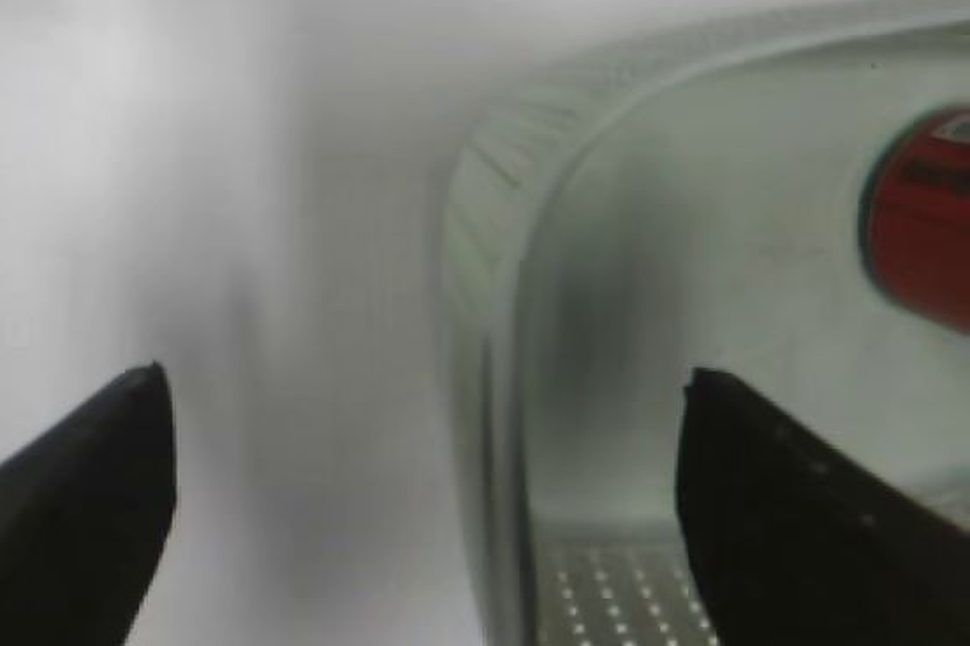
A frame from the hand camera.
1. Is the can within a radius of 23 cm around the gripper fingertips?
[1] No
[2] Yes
2
